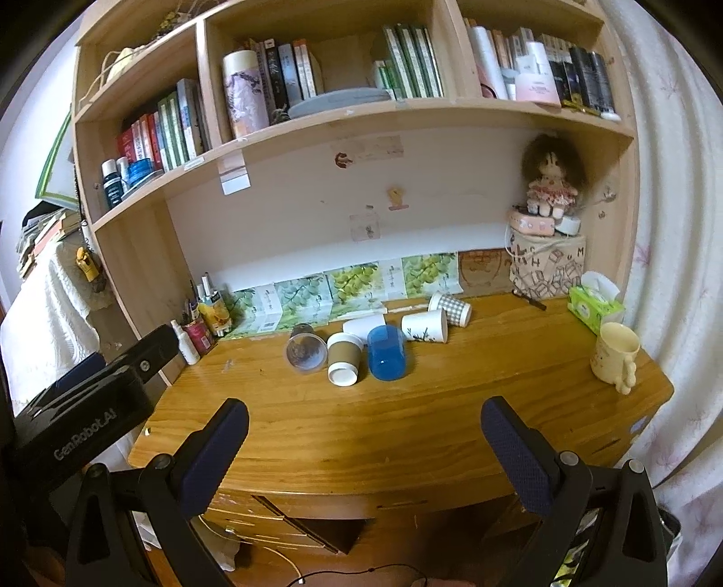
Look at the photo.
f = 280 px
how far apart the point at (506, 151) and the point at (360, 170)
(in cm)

38.2

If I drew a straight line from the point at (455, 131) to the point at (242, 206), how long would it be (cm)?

57.0

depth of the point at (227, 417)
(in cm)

8.8

